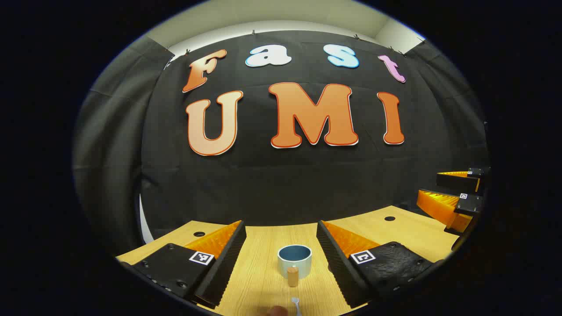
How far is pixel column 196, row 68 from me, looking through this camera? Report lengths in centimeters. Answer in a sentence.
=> Pixel column 196, row 68 has a depth from the camera of 53.7 centimeters.
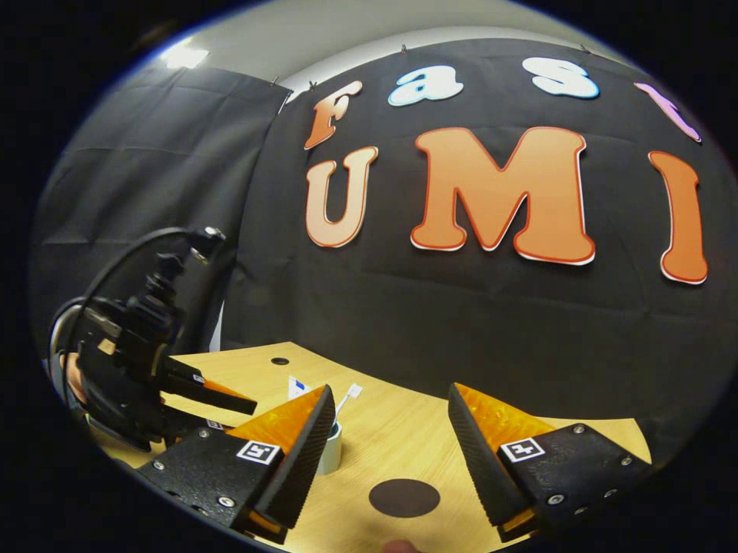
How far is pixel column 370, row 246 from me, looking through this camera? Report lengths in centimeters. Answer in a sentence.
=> Pixel column 370, row 246 has a depth from the camera of 57.2 centimeters.
